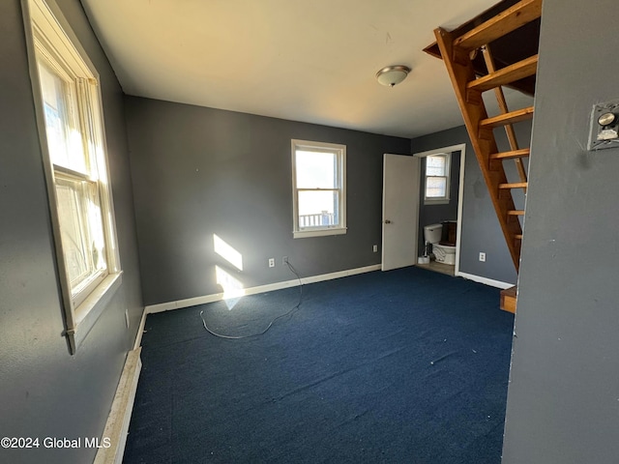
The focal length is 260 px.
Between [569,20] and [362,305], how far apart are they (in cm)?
271

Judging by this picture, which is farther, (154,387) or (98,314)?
(154,387)

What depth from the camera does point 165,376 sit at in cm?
182

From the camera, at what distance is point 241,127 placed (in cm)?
313

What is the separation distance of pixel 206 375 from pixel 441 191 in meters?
5.32

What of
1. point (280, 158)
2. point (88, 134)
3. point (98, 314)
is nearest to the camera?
point (98, 314)

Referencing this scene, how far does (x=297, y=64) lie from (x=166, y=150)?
1705 mm

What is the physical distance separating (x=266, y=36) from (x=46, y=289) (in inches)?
71.0

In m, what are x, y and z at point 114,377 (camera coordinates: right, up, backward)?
(-1.12, -0.84, -1.47)

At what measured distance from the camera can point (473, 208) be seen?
147 inches

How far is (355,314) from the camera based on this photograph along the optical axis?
2746mm

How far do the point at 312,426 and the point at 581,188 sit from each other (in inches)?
61.4

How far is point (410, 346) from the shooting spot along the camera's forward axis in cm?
214

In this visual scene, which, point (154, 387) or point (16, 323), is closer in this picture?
point (16, 323)

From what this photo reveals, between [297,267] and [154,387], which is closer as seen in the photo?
[154,387]

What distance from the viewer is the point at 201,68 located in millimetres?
2080

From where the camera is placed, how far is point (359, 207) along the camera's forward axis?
13.7ft

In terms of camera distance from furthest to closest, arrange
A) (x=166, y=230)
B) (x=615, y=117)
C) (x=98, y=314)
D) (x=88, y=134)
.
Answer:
(x=166, y=230) → (x=88, y=134) → (x=98, y=314) → (x=615, y=117)

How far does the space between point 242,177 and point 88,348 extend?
2.40m

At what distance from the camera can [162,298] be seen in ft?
9.52

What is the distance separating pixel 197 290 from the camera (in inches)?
121

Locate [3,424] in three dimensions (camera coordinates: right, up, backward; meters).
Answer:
(-0.69, -0.43, -0.57)

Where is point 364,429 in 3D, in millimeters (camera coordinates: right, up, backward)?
(296, -1073, -1385)
